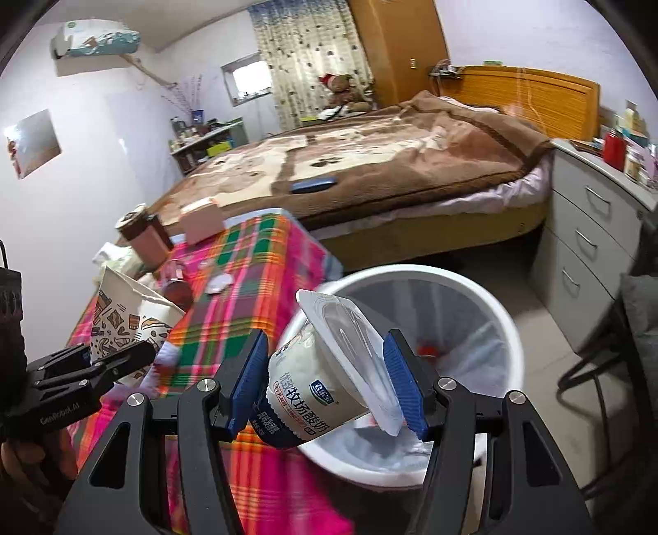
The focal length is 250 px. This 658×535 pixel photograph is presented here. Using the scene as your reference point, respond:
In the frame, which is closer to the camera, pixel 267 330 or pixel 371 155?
pixel 267 330

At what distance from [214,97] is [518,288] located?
2.991 m

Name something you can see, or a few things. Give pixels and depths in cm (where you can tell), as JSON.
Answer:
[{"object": "bed", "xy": [370, 165]}, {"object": "bin", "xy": [452, 313], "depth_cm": 27.8}, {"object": "white yogurt tub", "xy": [325, 375], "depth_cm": 9.1}]

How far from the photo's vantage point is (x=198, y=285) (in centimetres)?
37.6

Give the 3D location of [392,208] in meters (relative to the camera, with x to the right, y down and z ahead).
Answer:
(0.175, -0.162, 0.599)

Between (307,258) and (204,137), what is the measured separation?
2.301m

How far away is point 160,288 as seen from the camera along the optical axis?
1.129ft

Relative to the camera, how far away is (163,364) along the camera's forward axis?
0.246m

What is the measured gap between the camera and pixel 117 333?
141mm

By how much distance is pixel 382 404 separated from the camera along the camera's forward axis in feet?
0.299

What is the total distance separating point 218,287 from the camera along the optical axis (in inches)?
13.82

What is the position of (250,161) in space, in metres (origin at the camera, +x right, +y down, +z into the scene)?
(-0.376, -0.586, 1.207)

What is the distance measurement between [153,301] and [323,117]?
235.9 cm

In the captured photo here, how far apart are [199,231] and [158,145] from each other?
2164 millimetres

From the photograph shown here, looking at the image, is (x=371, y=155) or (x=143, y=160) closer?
(x=371, y=155)

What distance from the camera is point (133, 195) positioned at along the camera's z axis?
1.513 m

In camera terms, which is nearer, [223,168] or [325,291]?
[325,291]

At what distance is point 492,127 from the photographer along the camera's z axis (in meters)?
0.612
